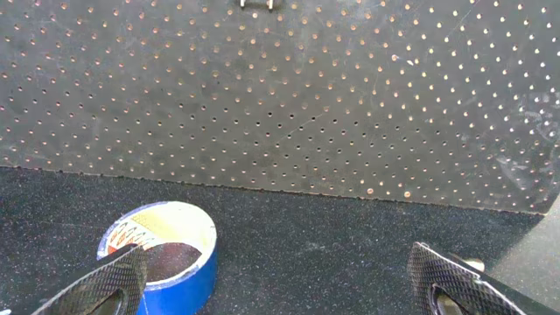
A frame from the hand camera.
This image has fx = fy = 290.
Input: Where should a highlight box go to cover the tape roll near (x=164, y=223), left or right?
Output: Left
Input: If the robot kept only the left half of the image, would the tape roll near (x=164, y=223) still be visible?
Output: Yes
